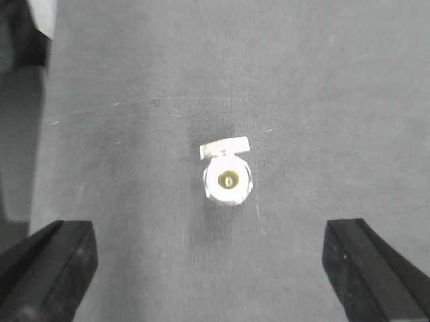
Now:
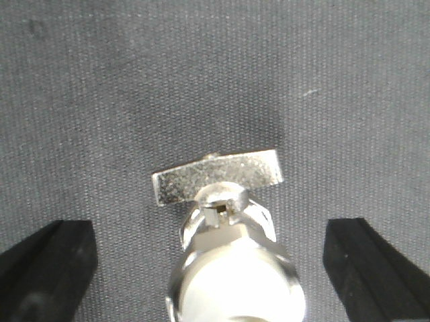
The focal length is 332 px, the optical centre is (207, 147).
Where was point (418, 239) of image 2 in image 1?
[332, 191]
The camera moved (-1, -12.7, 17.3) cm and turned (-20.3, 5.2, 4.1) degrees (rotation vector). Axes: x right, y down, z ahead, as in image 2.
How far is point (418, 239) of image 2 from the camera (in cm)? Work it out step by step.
Same point in image 1: (332, 191)
Lens distortion: small
Corrected for the turn = (332, 191) rotated by (20.3, -5.2, -4.1) degrees = (299, 64)
Shift in y = 64 − 239 = -175 px
Pixels from centre = 64 − 147 = -83 px
Depth = (focal length × move down − pixels from centre × move ahead) ÷ shift = (332 × (-12.7) − (-83) × 17.3) ÷ (-175) = (-4216.4 − (-1435.9)) ÷ (-175) = -2780.5 ÷ (-175) = 15.9 cm
